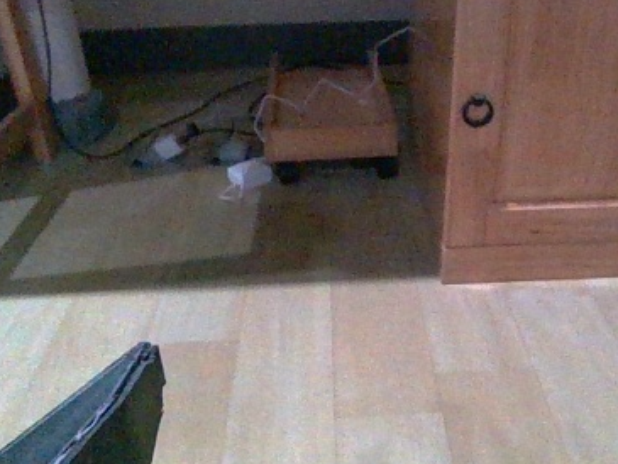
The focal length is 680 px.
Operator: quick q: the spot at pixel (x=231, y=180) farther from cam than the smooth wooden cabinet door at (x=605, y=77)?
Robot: yes
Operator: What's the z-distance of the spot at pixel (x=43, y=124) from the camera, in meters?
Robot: approximately 1.418 m
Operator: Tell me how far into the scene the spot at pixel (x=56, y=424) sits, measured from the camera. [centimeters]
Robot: approximately 8.4 cm
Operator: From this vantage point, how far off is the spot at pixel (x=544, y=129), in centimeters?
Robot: approximately 89.6 cm
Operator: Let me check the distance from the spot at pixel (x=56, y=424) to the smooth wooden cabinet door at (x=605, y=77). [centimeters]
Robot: approximately 90.7 cm
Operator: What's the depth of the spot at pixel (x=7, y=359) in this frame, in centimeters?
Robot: approximately 93.5 cm
